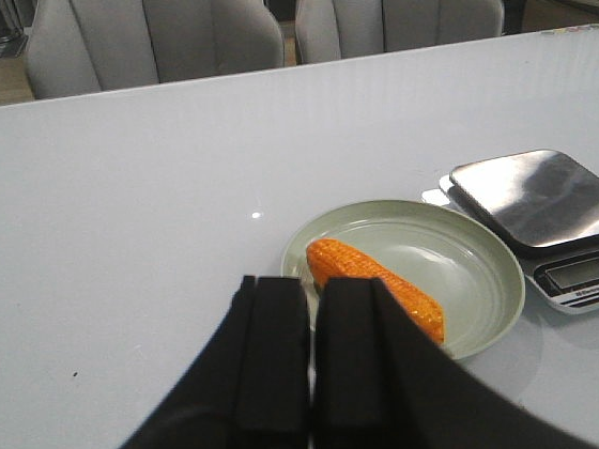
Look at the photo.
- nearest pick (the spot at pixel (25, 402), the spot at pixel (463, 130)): the spot at pixel (25, 402)
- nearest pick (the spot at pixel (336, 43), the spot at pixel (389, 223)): the spot at pixel (389, 223)
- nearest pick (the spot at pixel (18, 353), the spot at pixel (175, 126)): the spot at pixel (18, 353)
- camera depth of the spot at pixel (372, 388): 8.4 centimetres
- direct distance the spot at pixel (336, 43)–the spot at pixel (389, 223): 79.9 centimetres
